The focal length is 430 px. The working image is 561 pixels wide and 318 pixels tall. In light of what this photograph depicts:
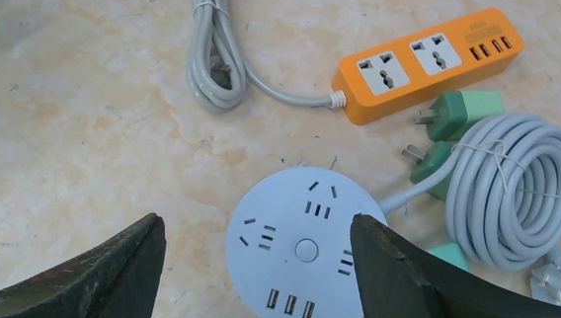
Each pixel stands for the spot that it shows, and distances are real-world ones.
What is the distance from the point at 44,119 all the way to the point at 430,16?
353 mm

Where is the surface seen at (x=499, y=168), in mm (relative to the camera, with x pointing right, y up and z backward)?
(133, -6, -262)

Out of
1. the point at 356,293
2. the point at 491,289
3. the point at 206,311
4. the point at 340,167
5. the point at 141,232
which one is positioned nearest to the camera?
the point at 491,289

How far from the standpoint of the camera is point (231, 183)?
33.3 centimetres

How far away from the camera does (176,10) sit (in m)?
0.390

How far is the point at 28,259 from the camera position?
0.994 ft

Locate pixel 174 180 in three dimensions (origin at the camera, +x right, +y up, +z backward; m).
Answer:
(-0.083, -0.017, -0.331)

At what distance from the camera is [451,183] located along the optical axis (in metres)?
0.278

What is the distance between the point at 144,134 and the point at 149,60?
70 mm

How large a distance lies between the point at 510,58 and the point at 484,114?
0.076m

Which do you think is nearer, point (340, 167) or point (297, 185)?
point (297, 185)

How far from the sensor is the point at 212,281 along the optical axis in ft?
1.000

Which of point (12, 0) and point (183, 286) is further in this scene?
point (12, 0)

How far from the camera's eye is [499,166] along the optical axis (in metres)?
0.262

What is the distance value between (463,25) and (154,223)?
0.328 m

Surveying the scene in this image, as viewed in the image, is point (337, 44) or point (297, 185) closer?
point (297, 185)

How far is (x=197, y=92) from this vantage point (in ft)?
1.084

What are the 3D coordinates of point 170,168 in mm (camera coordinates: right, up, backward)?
(-87, -8, -334)

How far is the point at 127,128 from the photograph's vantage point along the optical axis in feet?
1.130

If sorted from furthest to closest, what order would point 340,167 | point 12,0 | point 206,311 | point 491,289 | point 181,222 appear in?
1. point 12,0
2. point 340,167
3. point 181,222
4. point 206,311
5. point 491,289

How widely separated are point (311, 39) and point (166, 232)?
211mm

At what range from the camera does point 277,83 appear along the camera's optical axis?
0.368 metres
